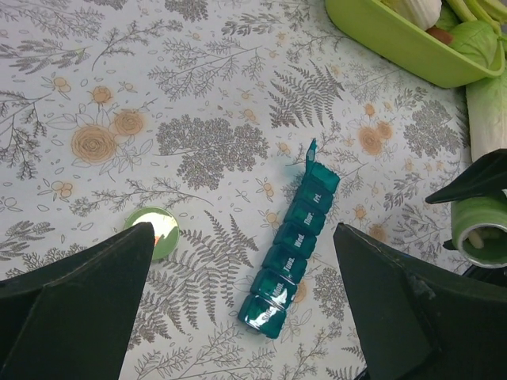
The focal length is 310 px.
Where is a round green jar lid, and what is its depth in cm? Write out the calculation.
Location: (164, 223)
Endpoints: (138, 210), (173, 249)
Apparent span = sqrt((173 - 138)^2 + (249 - 210)^2) = 52 px
Actual span: about 4.7 cm
Depth = focal length * actual span / apparent span = 310 * 4.7 / 52 = 28.0 cm
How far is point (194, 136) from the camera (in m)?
0.342
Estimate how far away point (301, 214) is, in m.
0.339
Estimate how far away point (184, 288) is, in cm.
29.2
